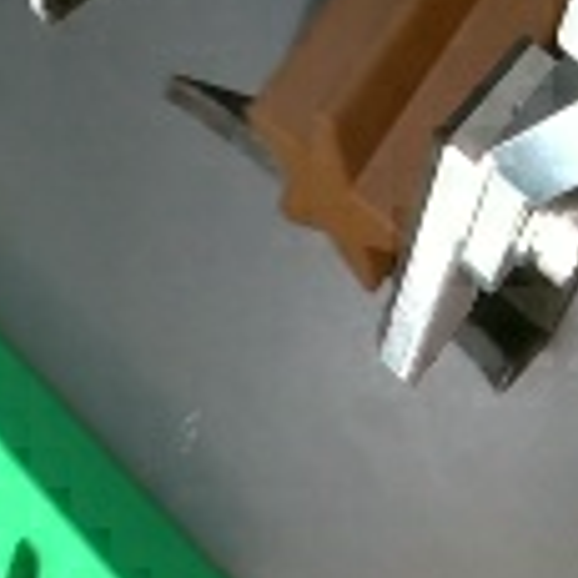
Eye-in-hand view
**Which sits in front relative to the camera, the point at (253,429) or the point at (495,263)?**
The point at (495,263).

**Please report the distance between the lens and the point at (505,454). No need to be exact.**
Around 28 cm.

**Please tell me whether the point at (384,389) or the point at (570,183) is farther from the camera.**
The point at (384,389).

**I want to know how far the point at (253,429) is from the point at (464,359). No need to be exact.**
Around 9 cm.

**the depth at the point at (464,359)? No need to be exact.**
Around 29 cm.

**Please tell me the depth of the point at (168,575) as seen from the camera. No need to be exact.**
Around 31 cm.

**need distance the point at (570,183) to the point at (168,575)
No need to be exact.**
Around 24 cm.

